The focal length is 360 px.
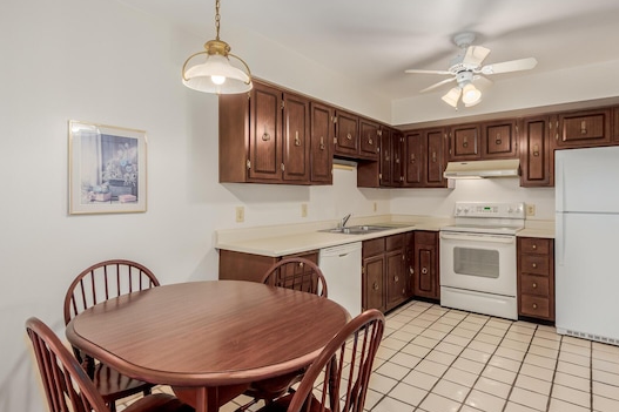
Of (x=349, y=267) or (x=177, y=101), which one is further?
(x=349, y=267)

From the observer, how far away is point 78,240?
6.80ft

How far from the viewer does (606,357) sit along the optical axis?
107 inches

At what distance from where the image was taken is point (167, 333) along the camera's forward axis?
4.29ft

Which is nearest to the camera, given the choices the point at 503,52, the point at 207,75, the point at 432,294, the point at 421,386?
the point at 207,75

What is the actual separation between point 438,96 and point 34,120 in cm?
371

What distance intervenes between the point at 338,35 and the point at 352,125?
1079 mm

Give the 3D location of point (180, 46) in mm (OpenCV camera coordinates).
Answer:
(-889, -1105, 2491)

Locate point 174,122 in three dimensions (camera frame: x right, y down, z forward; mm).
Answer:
(-921, -573, 2483)

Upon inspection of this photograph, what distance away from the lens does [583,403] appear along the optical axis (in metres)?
2.12

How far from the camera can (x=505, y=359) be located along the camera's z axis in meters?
2.68

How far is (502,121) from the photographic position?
3779 mm

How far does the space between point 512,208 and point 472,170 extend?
2.06ft

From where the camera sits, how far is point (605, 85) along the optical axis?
3.08 metres

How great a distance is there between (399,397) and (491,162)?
2732mm

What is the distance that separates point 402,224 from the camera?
4.47 m

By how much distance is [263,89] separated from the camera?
2.70 m

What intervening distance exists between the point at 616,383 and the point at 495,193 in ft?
7.25

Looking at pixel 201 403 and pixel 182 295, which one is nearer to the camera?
pixel 201 403

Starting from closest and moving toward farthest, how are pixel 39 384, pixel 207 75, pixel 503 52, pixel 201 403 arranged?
pixel 201 403 → pixel 207 75 → pixel 39 384 → pixel 503 52

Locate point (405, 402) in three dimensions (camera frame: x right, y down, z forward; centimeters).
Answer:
(58, 118, 217)

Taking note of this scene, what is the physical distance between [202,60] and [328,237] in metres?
1.72

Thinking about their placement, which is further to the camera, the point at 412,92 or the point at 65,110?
the point at 412,92
